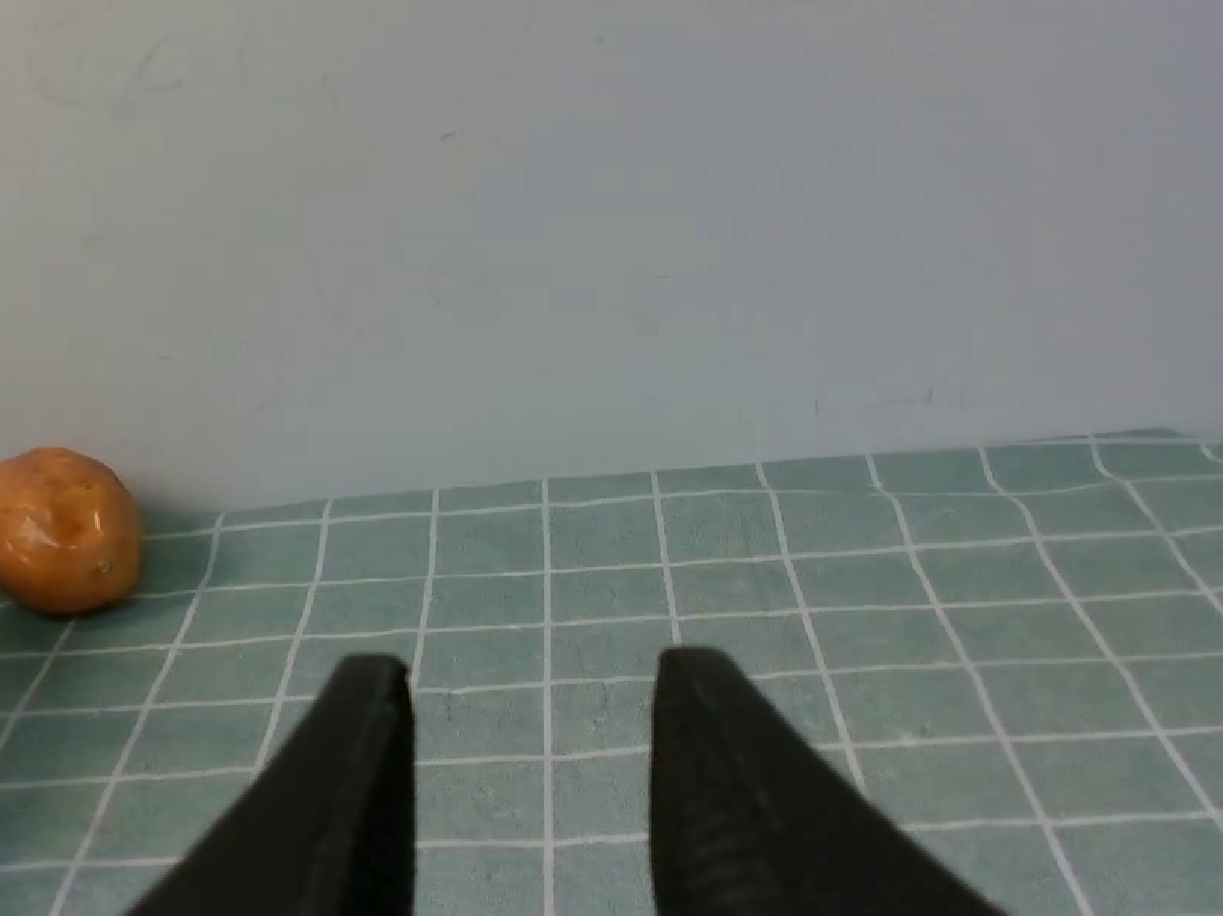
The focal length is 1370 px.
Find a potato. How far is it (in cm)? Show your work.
Location: (53, 533)
Endpoints: (52, 447), (52, 614)
Apparent size = 614 − 447 = 167 px
Physical size ≈ 6.9 cm
Distance from the camera = focal length × physical size / apparent size = 1370 × 6.9 / 167 = 56.6 cm
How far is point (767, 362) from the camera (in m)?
0.588
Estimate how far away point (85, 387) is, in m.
0.600
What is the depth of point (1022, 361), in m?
0.584
